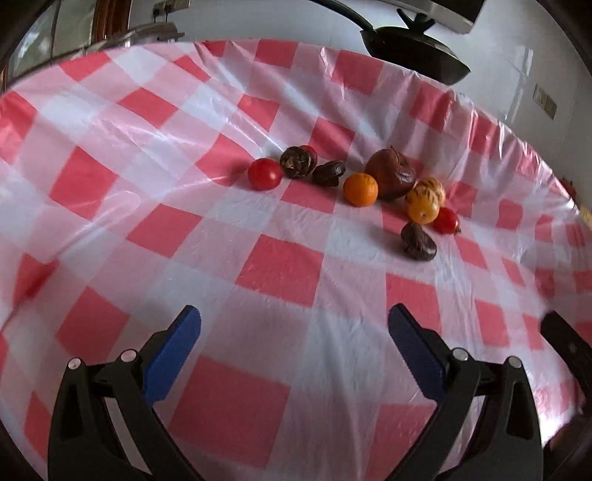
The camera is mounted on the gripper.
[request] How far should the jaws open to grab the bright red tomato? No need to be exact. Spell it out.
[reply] thirty-seven millimetres
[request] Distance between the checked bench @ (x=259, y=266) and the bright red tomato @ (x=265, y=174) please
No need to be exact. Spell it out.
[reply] one hundred four millimetres
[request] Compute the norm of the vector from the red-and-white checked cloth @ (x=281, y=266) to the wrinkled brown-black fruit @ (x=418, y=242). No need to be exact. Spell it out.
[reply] one hundred twenty-seven millimetres
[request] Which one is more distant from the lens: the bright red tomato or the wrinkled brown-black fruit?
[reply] the bright red tomato
